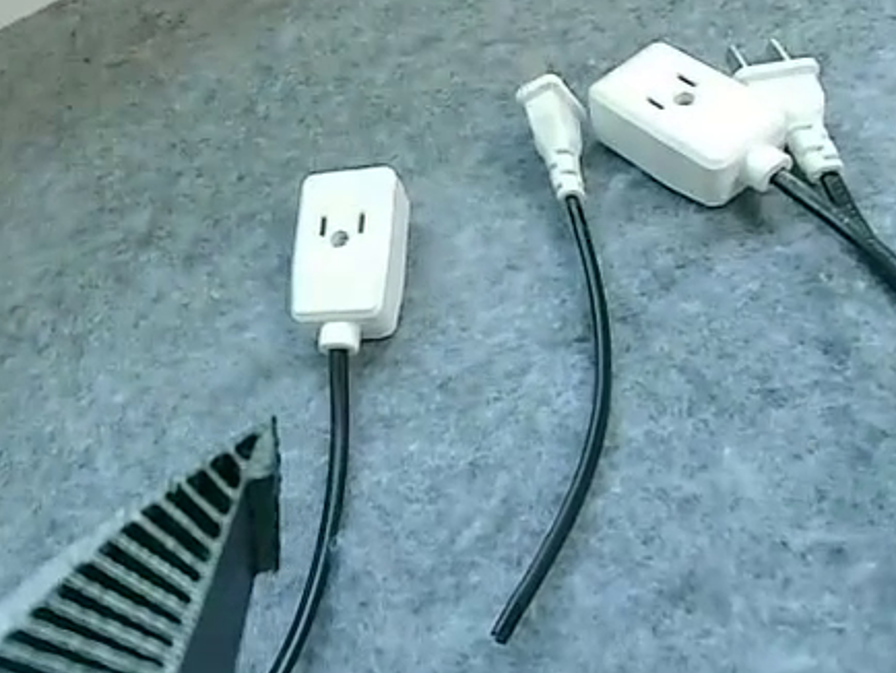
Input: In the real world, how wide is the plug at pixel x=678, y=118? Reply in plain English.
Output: The physical width of the plug at pixel x=678, y=118 comes out to 3.3 centimeters.
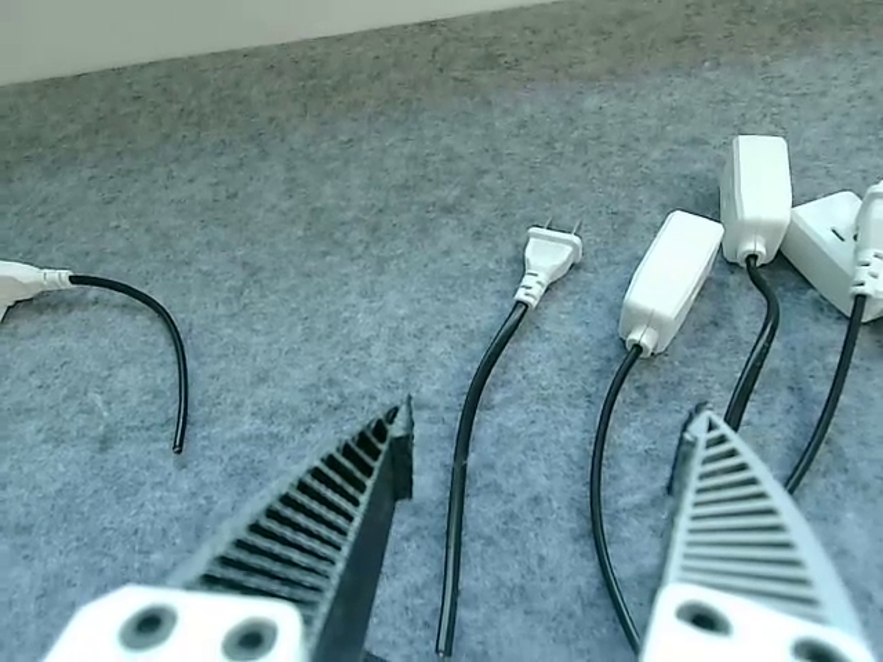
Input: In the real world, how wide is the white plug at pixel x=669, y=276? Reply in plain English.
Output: The physical width of the white plug at pixel x=669, y=276 comes out to 2.1 centimeters.
